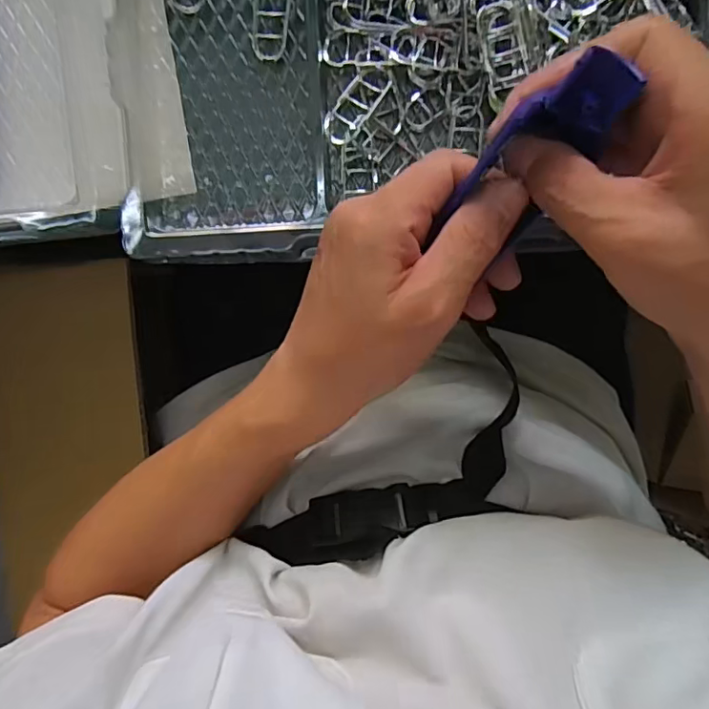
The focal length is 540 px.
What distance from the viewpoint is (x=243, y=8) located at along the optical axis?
0.310 meters

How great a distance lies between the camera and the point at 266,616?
267 millimetres

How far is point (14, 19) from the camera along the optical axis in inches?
12.39

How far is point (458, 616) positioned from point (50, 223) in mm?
304

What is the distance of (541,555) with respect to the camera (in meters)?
0.273

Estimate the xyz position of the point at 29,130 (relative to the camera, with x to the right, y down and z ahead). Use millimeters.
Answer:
(-207, -142, 324)

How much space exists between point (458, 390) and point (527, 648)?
0.535 feet

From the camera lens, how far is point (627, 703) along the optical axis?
0.741 feet

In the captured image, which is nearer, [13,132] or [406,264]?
[406,264]

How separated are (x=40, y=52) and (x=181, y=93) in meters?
0.093

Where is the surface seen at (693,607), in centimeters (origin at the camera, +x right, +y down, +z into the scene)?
(14.2, 10.5, 24.7)

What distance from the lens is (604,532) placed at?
0.279m

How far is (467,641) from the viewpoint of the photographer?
25.8 centimetres

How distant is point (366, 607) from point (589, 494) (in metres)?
0.158

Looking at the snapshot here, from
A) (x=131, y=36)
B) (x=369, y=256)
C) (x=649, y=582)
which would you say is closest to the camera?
(x=369, y=256)

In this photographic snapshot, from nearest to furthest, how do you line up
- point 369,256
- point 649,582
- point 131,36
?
1. point 369,256
2. point 649,582
3. point 131,36

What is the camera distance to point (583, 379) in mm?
457

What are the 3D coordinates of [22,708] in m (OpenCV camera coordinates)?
(-0.148, 0.156, 0.247)

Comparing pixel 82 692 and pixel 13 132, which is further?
pixel 13 132

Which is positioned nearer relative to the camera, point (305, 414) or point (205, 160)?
point (305, 414)

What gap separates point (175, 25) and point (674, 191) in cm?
28.9

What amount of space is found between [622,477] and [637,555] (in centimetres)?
12.1

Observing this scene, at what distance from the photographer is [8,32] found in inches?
12.43
